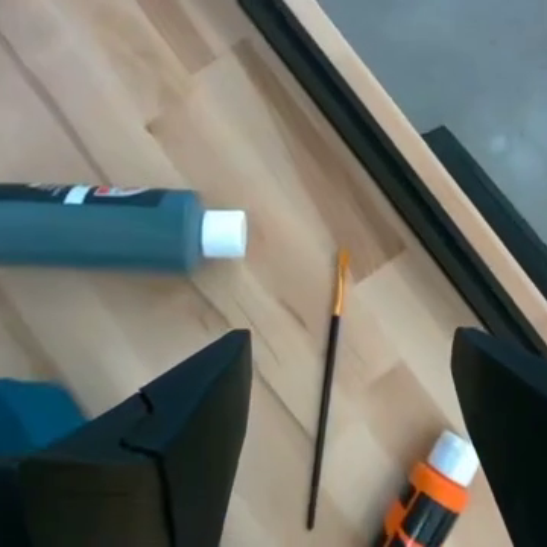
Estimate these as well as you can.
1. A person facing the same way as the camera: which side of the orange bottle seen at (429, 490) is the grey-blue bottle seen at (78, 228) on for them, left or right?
Left
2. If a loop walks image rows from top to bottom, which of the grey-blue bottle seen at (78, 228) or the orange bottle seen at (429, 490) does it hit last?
The orange bottle
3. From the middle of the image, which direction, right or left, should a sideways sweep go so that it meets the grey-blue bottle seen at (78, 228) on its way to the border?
Left
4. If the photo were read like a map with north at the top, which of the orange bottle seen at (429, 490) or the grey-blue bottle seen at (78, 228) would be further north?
The grey-blue bottle
